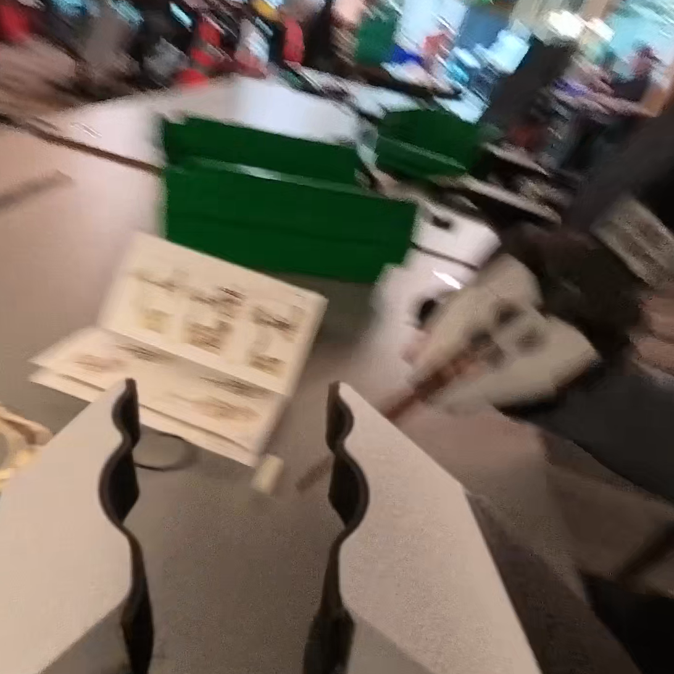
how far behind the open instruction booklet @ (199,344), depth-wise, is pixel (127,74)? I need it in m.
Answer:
Roughly 4.160 m.
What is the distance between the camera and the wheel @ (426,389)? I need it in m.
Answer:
Roughly 0.235 m.
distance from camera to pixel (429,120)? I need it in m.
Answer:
Roughly 1.405 m.
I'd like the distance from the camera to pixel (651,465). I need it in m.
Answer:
Roughly 0.403 m.
